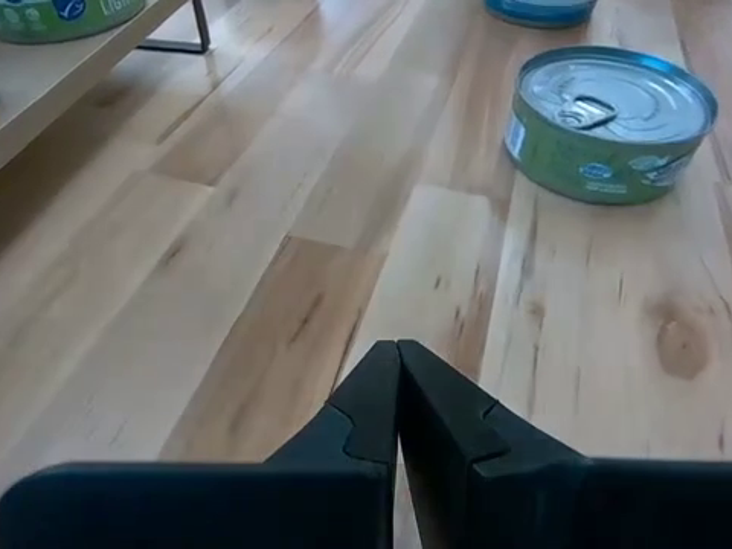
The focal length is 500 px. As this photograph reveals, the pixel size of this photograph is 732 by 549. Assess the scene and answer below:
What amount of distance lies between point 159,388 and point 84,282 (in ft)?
0.203

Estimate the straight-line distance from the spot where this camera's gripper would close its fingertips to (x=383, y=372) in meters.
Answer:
0.024

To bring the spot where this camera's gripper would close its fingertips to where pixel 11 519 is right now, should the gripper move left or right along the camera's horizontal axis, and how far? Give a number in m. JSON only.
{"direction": "left", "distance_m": 0.034}

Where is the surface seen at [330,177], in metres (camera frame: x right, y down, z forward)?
(-0.017, -0.045, 0.232)

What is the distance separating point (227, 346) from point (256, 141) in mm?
124

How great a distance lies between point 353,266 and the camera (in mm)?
195

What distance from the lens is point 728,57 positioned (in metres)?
0.307

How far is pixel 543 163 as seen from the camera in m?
0.218

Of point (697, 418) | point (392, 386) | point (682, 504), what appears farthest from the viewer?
point (697, 418)

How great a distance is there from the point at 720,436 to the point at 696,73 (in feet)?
0.784

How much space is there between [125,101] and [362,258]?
18.3 cm

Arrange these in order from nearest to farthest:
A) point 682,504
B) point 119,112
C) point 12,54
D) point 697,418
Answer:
point 682,504
point 697,418
point 12,54
point 119,112

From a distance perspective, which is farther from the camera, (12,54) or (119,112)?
(119,112)

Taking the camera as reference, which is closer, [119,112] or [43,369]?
[43,369]

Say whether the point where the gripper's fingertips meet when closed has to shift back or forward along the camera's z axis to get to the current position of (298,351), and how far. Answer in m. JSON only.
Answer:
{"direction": "forward", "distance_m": 0.059}

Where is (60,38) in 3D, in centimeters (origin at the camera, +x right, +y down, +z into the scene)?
(-14.3, -11.0, 22.7)

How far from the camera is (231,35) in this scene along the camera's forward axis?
1.096 ft

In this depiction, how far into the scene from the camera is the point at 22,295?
0.608ft

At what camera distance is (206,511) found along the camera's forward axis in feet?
0.115

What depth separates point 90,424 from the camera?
0.495 ft

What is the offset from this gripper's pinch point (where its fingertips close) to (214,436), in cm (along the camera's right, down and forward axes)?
(-5.4, 2.9, 3.9)

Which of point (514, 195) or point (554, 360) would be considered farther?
point (514, 195)

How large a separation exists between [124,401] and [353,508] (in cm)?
14.5

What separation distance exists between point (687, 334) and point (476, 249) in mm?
79

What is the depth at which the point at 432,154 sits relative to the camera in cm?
24.3

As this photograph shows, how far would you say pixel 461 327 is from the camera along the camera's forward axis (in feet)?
0.575

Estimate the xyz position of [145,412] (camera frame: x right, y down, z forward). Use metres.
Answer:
(-0.070, 0.044, 0.154)
